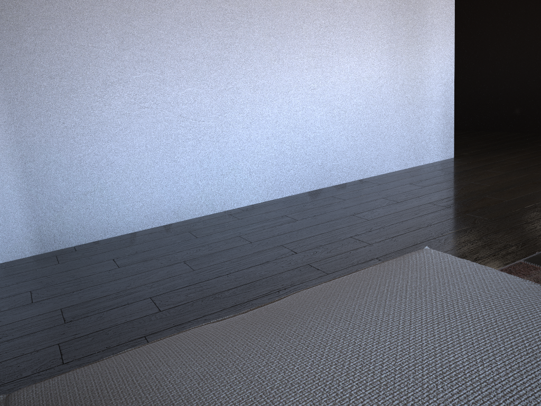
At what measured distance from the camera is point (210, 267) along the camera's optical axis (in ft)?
7.20

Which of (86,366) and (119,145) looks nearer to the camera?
(86,366)

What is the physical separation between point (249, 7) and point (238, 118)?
69cm

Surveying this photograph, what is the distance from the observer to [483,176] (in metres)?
3.40

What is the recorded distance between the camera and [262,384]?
662 millimetres

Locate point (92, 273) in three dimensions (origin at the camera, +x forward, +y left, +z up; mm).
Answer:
(2259, 860, -325)

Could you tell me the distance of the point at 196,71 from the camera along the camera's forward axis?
2880 mm

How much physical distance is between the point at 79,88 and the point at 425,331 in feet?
7.86

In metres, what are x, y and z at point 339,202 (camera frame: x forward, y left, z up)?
(3.09, -0.46, 0.03)

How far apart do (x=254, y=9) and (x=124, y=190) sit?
141 centimetres

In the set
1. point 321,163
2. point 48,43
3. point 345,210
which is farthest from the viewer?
point 321,163

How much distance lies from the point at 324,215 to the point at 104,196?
1.31m

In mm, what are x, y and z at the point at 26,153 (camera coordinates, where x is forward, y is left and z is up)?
(2507, 1305, 283)

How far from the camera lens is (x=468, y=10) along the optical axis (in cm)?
540

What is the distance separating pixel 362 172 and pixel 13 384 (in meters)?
2.83

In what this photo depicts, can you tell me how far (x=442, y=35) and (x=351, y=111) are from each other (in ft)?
3.64

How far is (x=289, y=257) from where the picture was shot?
2.21m

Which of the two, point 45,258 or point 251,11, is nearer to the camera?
point 45,258

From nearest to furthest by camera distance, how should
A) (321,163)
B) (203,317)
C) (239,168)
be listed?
(203,317) < (239,168) < (321,163)

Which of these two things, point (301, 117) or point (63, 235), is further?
point (301, 117)

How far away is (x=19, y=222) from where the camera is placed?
255 cm

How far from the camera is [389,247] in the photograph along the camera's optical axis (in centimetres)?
222

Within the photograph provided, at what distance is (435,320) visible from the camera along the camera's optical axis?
2.57 ft
